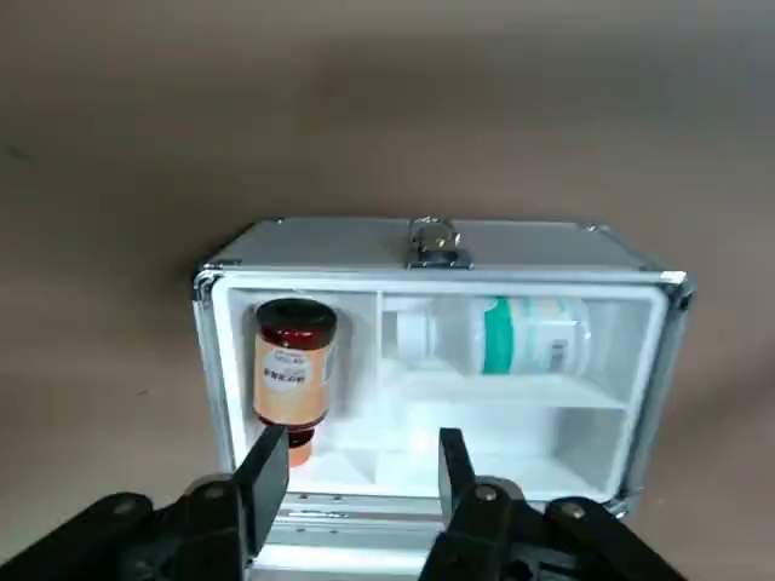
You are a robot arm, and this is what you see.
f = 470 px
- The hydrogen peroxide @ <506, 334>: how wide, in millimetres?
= 40
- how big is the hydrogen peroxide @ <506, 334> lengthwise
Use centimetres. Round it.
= 10
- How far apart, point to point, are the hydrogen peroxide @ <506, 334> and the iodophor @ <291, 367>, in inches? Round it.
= 4
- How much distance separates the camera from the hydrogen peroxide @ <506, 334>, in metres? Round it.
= 0.24
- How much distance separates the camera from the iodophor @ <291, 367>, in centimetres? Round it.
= 24
